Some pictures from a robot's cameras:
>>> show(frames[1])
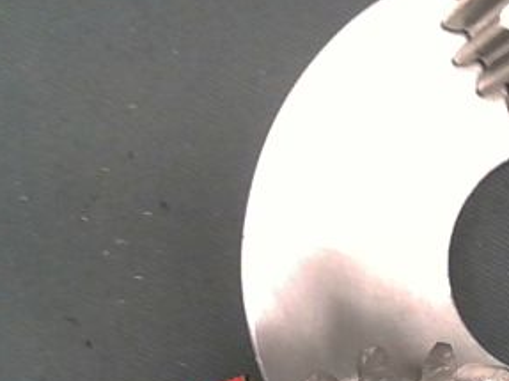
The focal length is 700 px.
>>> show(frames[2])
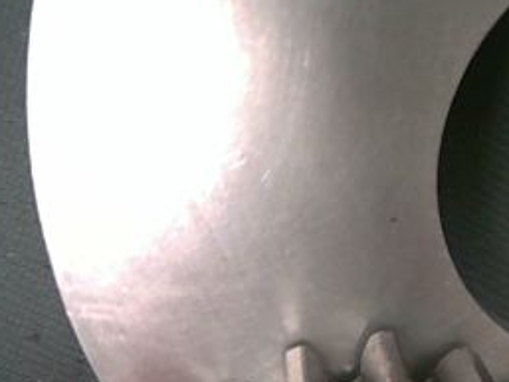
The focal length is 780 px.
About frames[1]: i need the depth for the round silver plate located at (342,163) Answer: 6 inches.
